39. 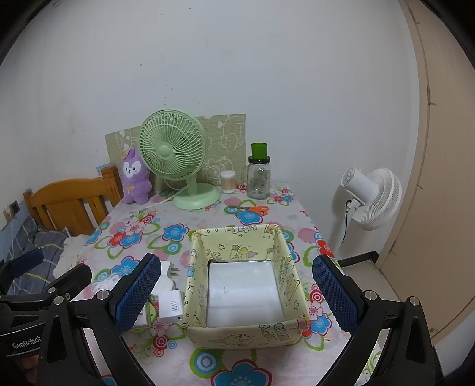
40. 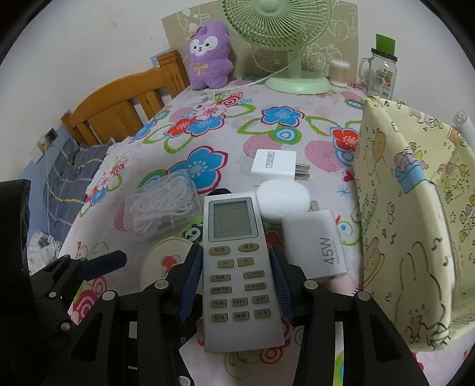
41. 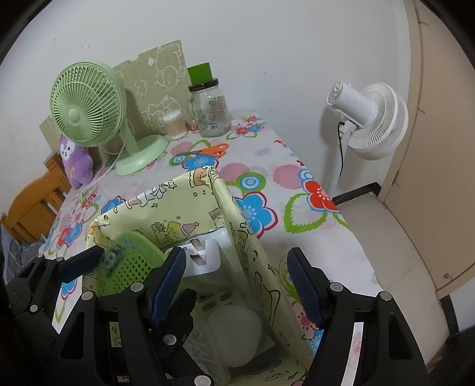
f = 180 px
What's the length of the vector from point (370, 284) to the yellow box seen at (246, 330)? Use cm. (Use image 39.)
roughly 133.2cm
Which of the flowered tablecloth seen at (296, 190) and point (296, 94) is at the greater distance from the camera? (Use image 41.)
I'd go with point (296, 94).
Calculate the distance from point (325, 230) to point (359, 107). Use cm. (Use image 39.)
My estimate is 66.2cm.
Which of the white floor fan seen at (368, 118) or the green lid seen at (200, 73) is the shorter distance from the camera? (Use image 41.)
Looks like the green lid.
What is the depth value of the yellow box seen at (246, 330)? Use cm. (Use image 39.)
16.8cm or so.
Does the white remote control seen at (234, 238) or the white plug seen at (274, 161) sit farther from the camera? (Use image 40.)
The white plug, I'd say.
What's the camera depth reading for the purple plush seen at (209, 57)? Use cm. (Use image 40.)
Approximately 36.5cm.
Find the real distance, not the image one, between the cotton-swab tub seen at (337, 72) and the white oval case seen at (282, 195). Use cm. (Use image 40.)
roughly 43.3cm
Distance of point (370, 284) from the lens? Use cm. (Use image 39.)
Around 96.2cm.
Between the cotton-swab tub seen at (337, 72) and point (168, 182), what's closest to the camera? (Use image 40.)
Looks like point (168, 182).
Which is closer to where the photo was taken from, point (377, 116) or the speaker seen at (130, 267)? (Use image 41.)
The speaker seen at (130, 267), by the look of it.
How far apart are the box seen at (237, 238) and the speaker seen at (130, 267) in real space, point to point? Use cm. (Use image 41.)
I'd say 9.0cm.
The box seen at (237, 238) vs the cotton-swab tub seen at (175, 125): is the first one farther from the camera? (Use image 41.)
no
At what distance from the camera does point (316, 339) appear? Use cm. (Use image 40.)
Depth: 4.5cm.
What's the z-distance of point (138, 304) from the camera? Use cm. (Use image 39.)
It's 7.0cm away.
